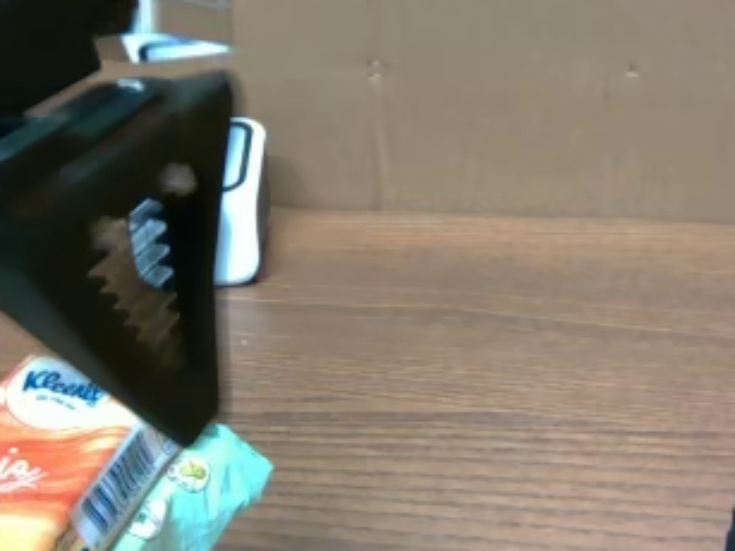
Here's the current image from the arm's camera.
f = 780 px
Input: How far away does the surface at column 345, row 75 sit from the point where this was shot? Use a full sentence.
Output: The estimated depth of the surface at column 345, row 75 from the camera is 61.3 centimetres.
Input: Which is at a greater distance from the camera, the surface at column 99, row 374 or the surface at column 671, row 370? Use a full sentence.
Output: In this photo, of the surface at column 99, row 374 and the surface at column 671, row 370, the more distant one is the surface at column 671, row 370.
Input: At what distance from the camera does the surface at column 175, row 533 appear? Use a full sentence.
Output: From the viewpoint of this photo, the surface at column 175, row 533 is 21.0 centimetres away.
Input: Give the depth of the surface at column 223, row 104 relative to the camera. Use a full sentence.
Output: Measured from the camera, the surface at column 223, row 104 is 14.0 centimetres away.
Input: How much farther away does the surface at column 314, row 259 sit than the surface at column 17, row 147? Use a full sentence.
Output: Measured from the camera, the surface at column 314, row 259 sits behind the surface at column 17, row 147 by 46.6 centimetres.
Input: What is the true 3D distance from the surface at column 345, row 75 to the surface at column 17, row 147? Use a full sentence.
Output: Taking depth into account, the surface at column 345, row 75 and the surface at column 17, row 147 are 51.5 centimetres apart.
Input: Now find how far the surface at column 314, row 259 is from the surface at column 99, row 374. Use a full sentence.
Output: As the crow flies, the surface at column 99, row 374 to the surface at column 314, row 259 is 45.1 centimetres.
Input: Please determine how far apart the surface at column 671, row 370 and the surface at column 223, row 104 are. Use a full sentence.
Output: Between the surface at column 671, row 370 and the surface at column 223, row 104, the distance is 36.1 centimetres.
